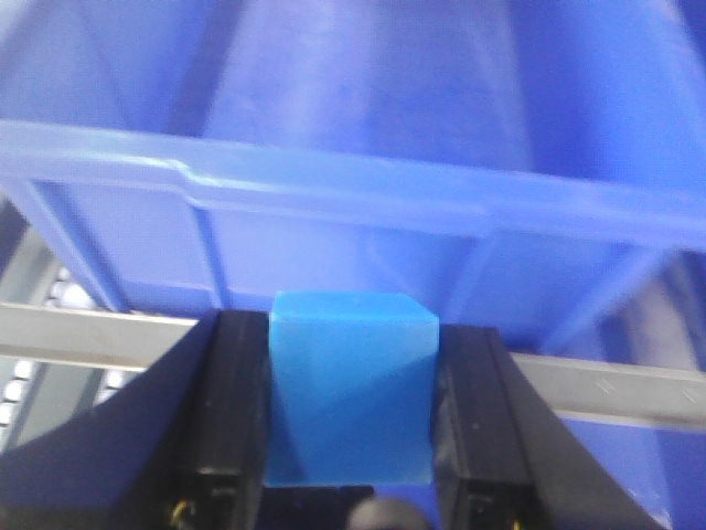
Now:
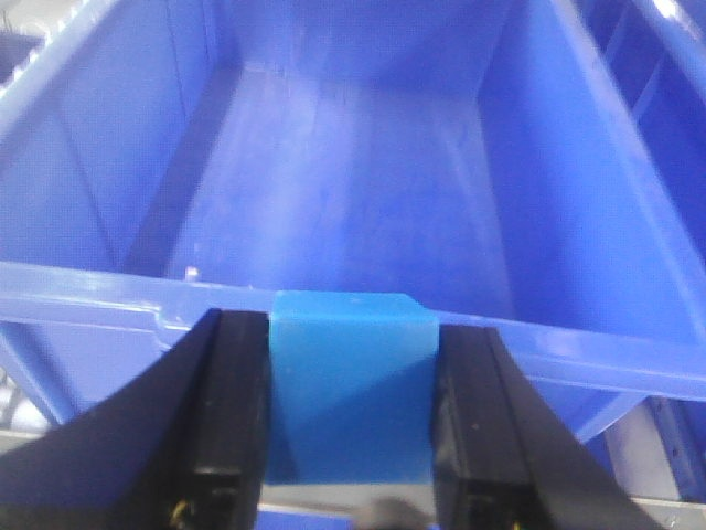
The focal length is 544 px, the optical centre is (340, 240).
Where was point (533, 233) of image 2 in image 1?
[560, 118]
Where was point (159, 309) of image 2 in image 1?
[186, 166]
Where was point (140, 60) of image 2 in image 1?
out of view
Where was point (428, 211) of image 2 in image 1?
[452, 105]
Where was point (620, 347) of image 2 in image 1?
[643, 197]
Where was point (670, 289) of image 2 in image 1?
[698, 147]
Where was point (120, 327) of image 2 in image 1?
[147, 184]
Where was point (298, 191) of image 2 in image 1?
[318, 88]
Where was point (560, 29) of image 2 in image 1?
out of view
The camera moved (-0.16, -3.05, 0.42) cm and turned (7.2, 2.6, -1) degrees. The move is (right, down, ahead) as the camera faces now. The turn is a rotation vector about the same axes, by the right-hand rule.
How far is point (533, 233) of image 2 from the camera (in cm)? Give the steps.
In image 1: (560, 118)
Lens distortion: small
With the camera's turn undone = (560, 118) rotated by (-7.2, -2.6, 1) degrees = (529, 193)
Disparity in y = 193 − 233 = -40 px
Pixels from centre = 193 − 240 = -47 px
Depth = (focal length × move down − pixels from centre × move ahead) ÷ disparity = (544 × (-3.05) − (-47) × 0.42) ÷ (-40) = (-1659.2 − (-19.74)) ÷ (-40) = -1639.46 ÷ (-40) = 41.0 cm
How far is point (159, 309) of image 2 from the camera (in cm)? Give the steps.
In image 1: (186, 166)
Lens distortion: small
With the camera's turn undone = (186, 166) rotated by (-7.2, -2.6, 1) degrees = (161, 231)
Disparity in y = 231 − 309 = -78 px
Pixels from centre = 231 − 240 = -9 px
Depth = (focal length × move down − pixels from centre × move ahead) ÷ disparity = (544 × (-3.05) − (-9) × 0.42) ÷ (-78) = (-1659.2 − (-3.78)) ÷ (-78) = -1655.42 ÷ (-78) = 21.2 cm
